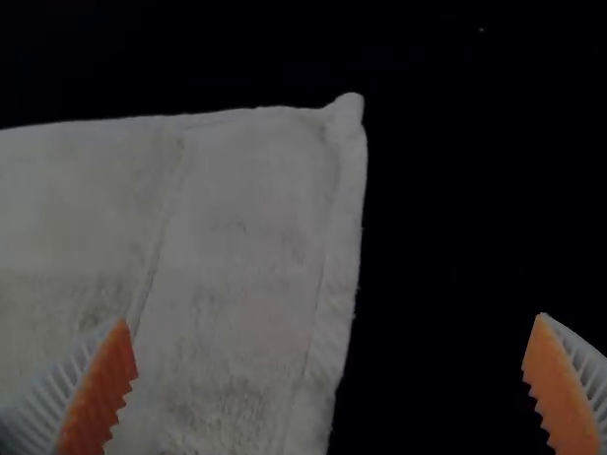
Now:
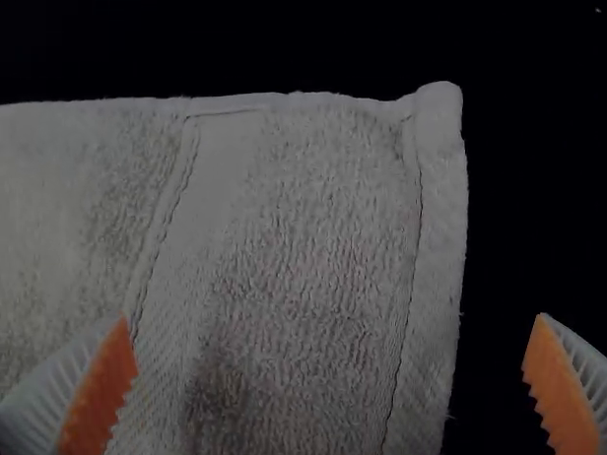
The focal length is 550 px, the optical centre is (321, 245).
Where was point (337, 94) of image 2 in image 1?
[287, 106]
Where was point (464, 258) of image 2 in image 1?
[364, 201]
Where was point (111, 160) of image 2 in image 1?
[134, 159]
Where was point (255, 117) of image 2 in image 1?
[231, 126]
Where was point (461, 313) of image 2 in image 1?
[364, 235]
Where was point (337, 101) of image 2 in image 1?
[285, 112]
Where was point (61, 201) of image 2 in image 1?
[99, 188]
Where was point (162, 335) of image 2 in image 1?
[173, 264]
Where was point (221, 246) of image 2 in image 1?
[211, 207]
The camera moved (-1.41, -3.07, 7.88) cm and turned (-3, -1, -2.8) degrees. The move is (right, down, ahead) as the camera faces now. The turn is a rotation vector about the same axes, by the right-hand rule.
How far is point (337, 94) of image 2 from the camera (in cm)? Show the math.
In image 1: (287, 106)
Lens distortion: too large to triangulate
Estimated depth ≈ 16.4 cm
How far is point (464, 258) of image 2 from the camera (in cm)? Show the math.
In image 1: (364, 201)
Lens distortion: small
Corrected for the turn = (364, 201) rotated by (3, 1, 2.8) degrees = (377, 174)
Shift in x = 377 - 464 = -87 px
Pixels from centre = 377 - 321 = 56 px
Depth = (focal length × move right - pixels from centre × move ahead) / shift = (550 × (-1.41) - 56 × 7.88) / (-87) = (-775.5 - 441.28) / (-87) = -1216.78 / (-87) = 14.0 cm
